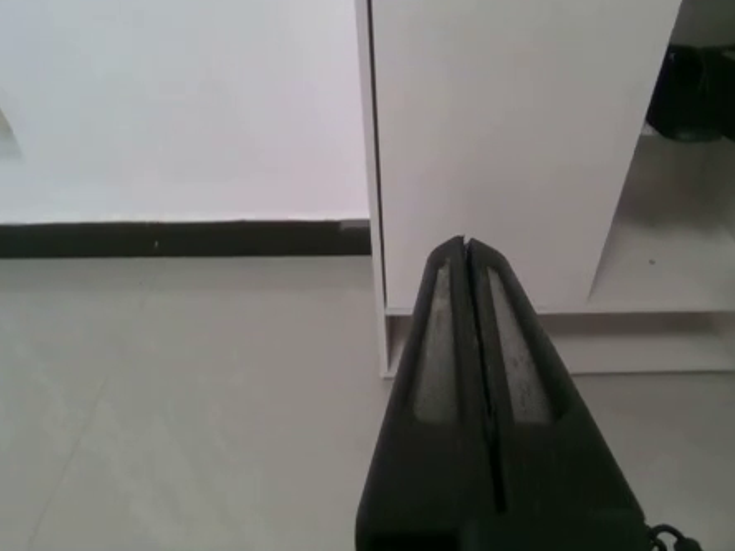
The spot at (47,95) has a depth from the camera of 67.1 centimeters.
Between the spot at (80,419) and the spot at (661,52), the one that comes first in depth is the spot at (661,52).
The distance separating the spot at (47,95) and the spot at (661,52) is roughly 66.4 centimeters.
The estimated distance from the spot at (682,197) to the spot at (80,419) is 78.0 centimeters.
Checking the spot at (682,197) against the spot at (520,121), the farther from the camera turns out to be the spot at (682,197).
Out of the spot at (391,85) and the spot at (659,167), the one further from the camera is the spot at (659,167).
